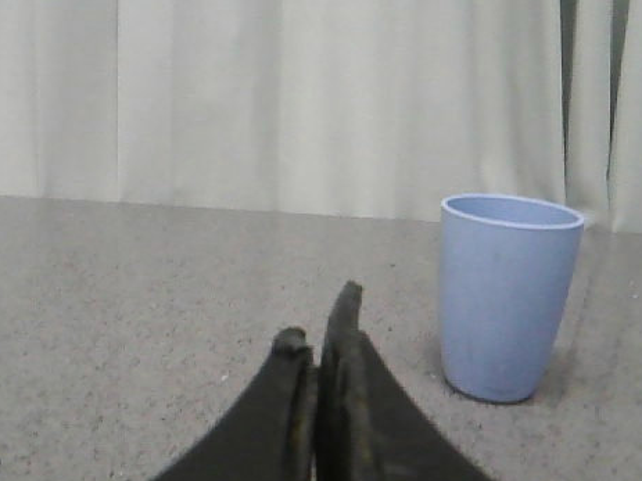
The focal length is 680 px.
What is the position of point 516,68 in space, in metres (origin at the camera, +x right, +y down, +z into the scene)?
(0.218, -0.192, 0.753)

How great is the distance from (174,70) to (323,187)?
214mm

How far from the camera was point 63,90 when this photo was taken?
75.6cm

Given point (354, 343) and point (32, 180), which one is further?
point (32, 180)

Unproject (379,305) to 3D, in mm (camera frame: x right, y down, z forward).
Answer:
(45, 51, 529)

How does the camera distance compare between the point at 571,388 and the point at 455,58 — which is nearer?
the point at 571,388

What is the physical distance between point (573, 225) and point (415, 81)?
0.44m

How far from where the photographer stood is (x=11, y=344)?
0.42 meters

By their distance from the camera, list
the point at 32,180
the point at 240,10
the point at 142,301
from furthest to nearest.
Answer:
the point at 32,180, the point at 240,10, the point at 142,301

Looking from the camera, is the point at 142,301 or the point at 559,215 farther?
the point at 142,301

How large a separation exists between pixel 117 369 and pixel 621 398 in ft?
0.97

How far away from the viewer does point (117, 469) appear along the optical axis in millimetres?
308

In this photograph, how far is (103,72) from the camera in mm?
751

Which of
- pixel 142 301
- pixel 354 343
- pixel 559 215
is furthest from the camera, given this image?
pixel 142 301

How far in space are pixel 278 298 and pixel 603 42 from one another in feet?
1.59

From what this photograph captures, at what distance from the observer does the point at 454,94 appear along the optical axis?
0.76m

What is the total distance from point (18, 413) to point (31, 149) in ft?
1.65

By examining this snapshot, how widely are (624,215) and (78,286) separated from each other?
621 millimetres

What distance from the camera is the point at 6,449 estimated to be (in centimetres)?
31.7

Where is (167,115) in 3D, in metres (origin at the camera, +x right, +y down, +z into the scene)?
(-0.173, -0.141, 0.766)

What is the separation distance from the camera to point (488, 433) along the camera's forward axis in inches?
14.04

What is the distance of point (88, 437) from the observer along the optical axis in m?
0.33

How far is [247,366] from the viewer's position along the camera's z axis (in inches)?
16.23
